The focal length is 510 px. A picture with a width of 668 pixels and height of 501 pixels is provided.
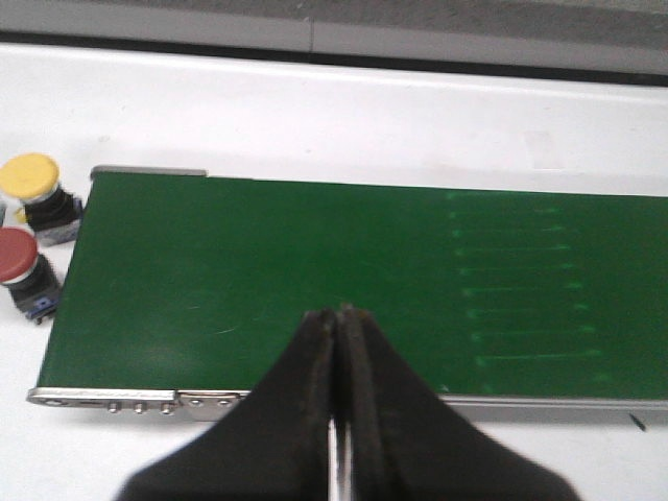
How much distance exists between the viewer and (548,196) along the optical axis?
37.8 cm

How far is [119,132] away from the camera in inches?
18.03

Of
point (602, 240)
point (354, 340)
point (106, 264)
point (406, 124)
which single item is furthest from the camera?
point (406, 124)

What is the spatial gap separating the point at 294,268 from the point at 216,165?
0.163 m

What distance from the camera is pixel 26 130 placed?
450 mm

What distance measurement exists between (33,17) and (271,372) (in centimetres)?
53.7

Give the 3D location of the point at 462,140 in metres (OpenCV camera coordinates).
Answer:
(0.123, -0.084, 0.493)

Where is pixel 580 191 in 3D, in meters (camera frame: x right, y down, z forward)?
(0.226, -0.033, 0.473)

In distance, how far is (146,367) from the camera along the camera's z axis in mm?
290

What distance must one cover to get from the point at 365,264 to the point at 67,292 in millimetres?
183

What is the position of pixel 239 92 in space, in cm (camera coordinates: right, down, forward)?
(-9.3, -13.1, 49.9)

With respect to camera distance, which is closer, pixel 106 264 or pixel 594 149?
pixel 106 264

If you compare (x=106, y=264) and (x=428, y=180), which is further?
(x=428, y=180)

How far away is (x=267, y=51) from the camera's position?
1.738 ft

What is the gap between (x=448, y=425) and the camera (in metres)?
0.073

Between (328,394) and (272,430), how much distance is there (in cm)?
2.3

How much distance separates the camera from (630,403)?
0.308 meters

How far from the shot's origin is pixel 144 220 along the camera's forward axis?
338 mm

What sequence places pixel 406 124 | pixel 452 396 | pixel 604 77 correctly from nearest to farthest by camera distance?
pixel 452 396 < pixel 406 124 < pixel 604 77

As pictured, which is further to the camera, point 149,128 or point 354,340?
point 149,128

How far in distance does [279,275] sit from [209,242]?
0.169 feet

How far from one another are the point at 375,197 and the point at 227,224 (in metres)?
0.105

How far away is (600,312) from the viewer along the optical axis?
333 millimetres
